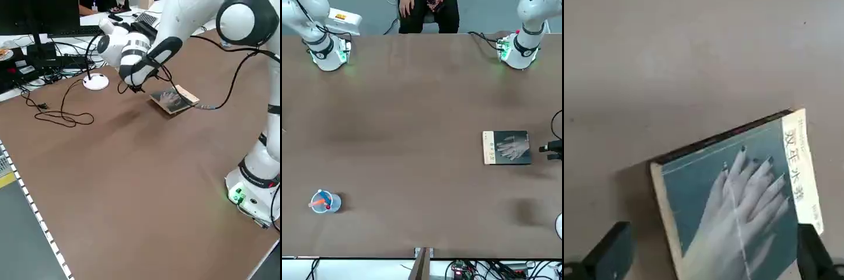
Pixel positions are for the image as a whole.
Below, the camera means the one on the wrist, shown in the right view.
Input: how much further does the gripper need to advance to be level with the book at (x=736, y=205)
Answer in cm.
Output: The book at (x=736, y=205): 12.2 cm.
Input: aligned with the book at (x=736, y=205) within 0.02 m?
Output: no
